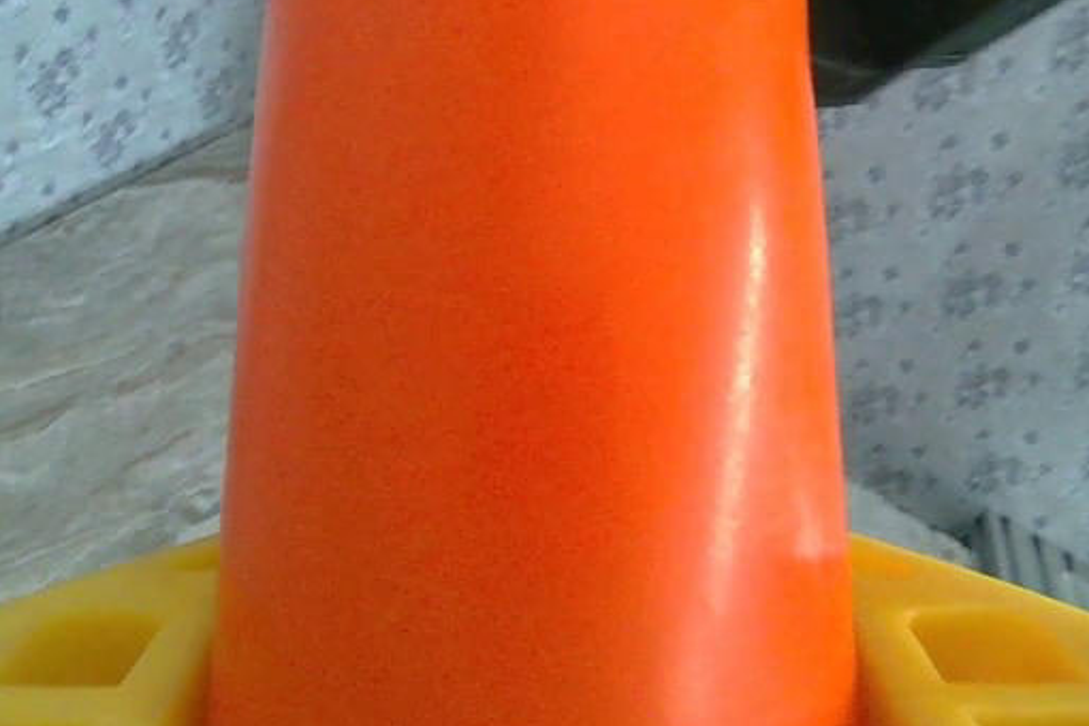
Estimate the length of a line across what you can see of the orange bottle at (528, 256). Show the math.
Real size ≈ 4.5 cm
Opposite edges: (246, 256), (827, 256)
Size in the image = 827 − 246 = 581 px
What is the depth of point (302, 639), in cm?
5.3
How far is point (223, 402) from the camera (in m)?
0.502
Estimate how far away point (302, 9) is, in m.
0.064
